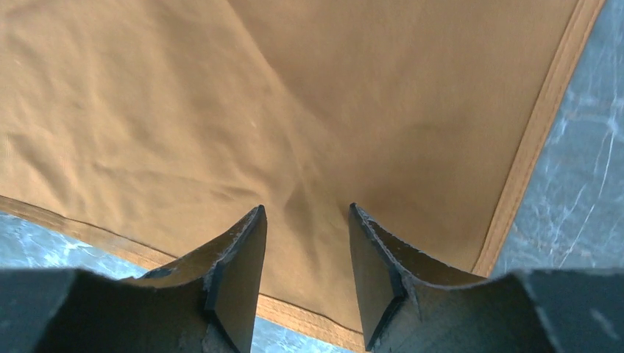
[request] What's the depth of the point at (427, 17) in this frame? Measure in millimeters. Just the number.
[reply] 134
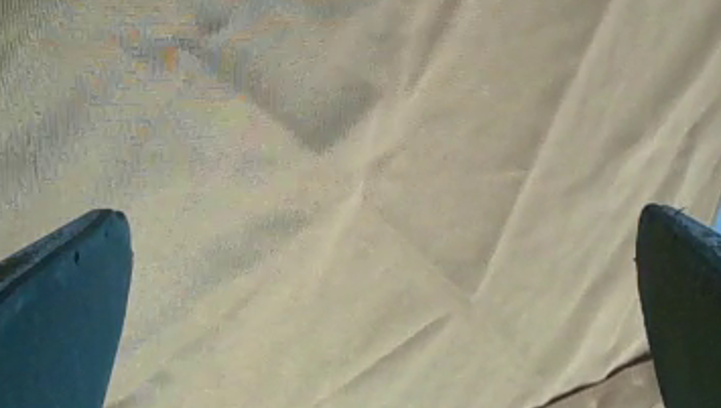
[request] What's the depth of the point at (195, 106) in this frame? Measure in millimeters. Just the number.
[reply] 221
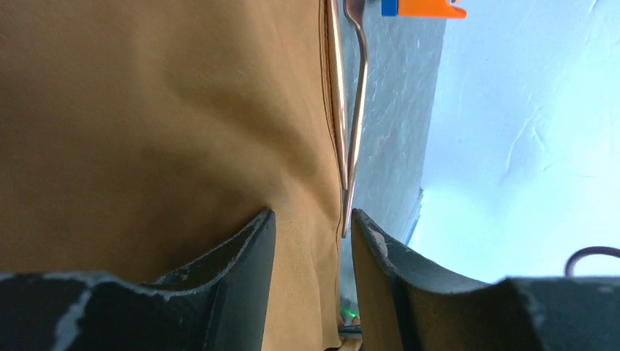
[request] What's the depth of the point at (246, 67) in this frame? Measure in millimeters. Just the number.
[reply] 105
